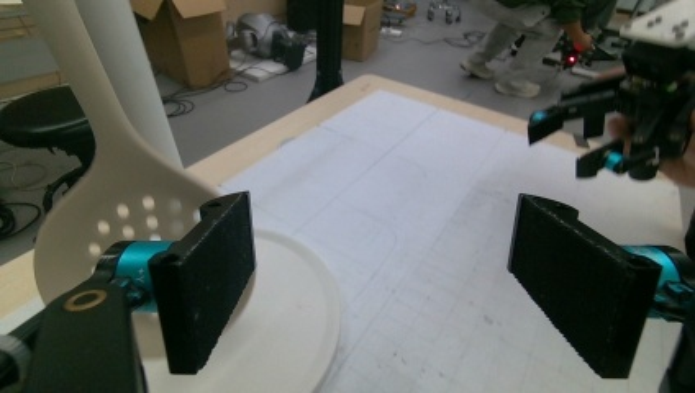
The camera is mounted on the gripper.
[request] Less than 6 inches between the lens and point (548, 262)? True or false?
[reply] True.
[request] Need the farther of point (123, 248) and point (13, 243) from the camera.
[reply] Point (13, 243).
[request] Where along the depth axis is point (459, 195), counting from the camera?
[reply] About 18.2 inches.
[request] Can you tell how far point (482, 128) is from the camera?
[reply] About 23.9 inches.
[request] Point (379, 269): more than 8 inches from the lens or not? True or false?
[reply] True.
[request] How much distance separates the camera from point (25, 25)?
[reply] About 60.1 inches.
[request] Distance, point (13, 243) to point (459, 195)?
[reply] About 56.2 inches.
